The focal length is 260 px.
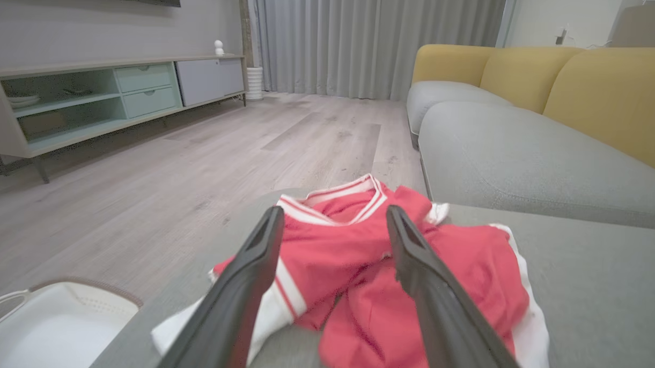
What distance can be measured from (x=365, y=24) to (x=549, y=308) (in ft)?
12.125

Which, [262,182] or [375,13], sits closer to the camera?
[262,182]

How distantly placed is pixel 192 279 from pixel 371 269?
188 millimetres

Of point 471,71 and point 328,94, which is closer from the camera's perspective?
point 471,71

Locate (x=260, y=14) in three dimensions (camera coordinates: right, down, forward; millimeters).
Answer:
(-872, -2234, 3483)

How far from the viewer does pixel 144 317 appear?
0.229 m

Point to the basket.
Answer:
[53,330]

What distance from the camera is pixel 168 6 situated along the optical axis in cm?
210.4

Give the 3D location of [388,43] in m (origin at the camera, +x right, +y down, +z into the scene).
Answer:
(0.768, -1.767, 3.312)

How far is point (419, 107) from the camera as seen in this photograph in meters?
1.710

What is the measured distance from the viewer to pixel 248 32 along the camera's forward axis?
2.985 metres

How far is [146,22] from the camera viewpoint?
199.2 centimetres

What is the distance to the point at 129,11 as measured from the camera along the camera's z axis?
6.065ft

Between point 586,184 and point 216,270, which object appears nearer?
point 216,270

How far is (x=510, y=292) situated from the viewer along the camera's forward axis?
210 mm

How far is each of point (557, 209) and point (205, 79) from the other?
242.2 centimetres

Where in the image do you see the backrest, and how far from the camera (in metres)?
[606, 90], 0.964 metres

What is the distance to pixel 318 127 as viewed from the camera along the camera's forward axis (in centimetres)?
222.0

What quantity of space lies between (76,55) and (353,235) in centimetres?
221.7
